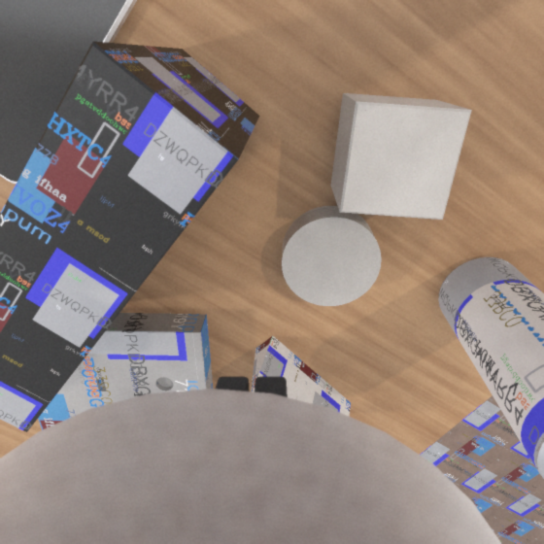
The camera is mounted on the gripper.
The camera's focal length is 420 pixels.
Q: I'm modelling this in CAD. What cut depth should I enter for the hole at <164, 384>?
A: 0.004 m
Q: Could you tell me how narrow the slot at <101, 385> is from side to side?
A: 0.006 m
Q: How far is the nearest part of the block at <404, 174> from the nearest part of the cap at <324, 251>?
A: 0.013 m
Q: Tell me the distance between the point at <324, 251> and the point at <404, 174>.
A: 0.069 m
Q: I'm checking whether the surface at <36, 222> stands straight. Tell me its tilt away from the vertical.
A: 90°
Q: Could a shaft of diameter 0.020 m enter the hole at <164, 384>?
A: no
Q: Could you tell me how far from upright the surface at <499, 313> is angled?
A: 0°
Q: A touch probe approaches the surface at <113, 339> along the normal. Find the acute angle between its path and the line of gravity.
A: 0°
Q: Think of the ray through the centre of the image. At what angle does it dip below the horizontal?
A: 63°
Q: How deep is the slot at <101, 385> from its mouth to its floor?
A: 0.003 m
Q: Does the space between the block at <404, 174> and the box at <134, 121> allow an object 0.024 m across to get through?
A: yes
